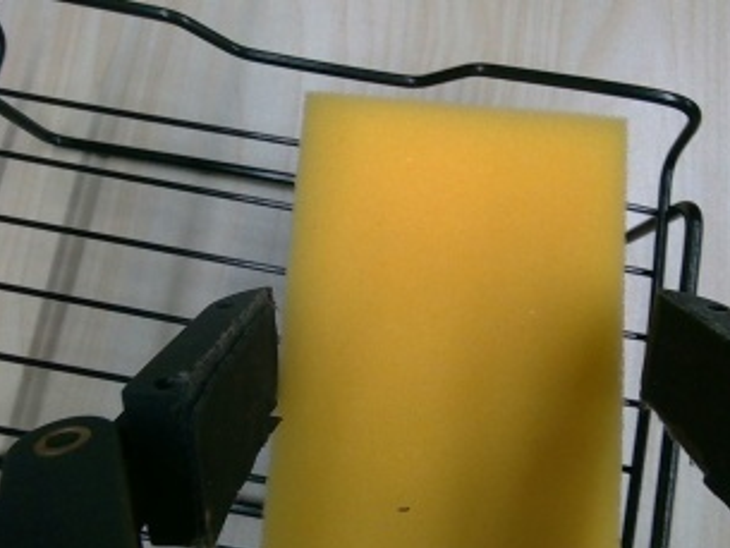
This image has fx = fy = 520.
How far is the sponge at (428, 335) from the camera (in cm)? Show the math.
Real size ≈ 6.4 cm
Edges: (285, 333), (620, 339)
Apparent size = √((620 - 285)² + (339 - 333)²) = 335 px
Depth = focal length · real size / apparent size = 520 · 6.4 / 335 = 9.9 cm
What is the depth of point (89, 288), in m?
0.17
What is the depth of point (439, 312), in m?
0.11
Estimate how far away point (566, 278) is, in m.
0.11
